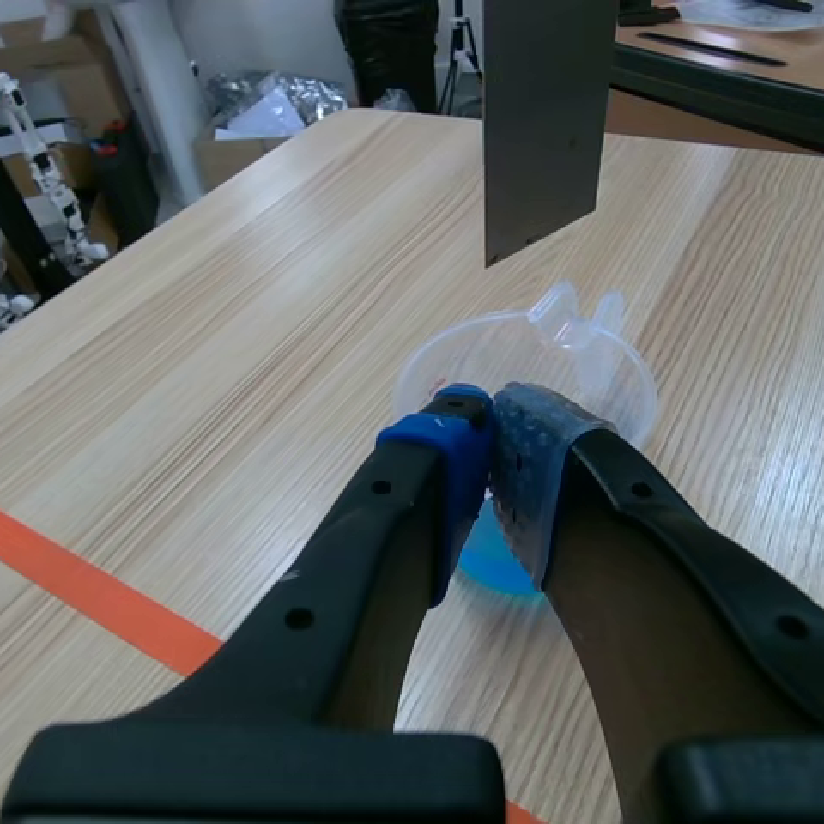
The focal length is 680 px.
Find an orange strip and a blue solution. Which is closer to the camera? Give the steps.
Orange strip: pixel (129, 613), depth: about 29.3 cm
Blue solution: pixel (491, 567), depth: about 26.3 cm
Comparison: 26.3 < 29.3
Closer: blue solution
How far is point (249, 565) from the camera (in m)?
0.306
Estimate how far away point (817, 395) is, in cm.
34.5
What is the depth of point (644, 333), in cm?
39.5
